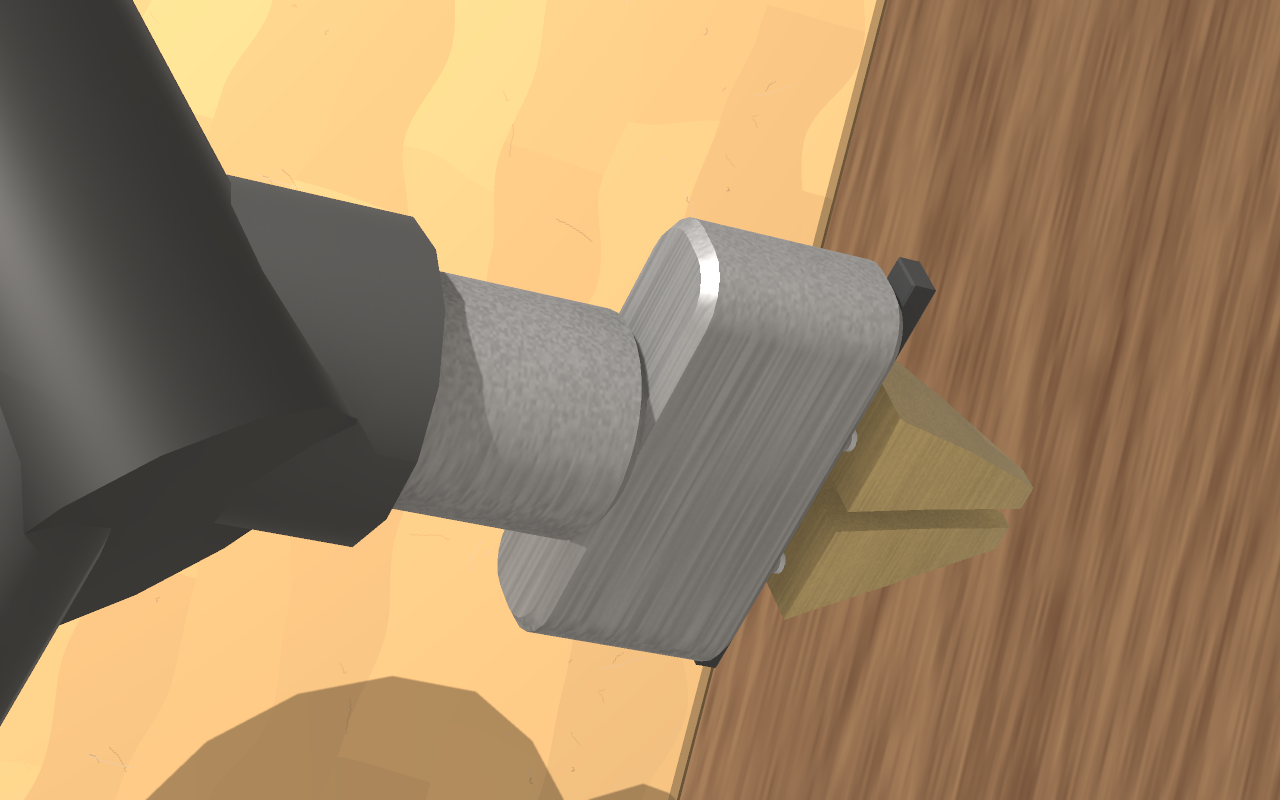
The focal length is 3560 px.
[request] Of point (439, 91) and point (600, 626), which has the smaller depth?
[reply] point (600, 626)
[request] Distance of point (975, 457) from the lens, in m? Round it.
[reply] 0.76 metres
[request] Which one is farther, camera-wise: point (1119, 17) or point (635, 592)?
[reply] point (1119, 17)
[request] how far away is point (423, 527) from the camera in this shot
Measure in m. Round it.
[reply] 0.87 metres
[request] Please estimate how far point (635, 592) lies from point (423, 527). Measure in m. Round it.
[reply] 0.14 metres
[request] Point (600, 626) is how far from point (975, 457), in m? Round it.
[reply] 0.09 metres
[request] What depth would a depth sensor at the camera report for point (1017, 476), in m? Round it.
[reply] 0.77 metres
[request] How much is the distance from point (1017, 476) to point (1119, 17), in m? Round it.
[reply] 1.09 metres
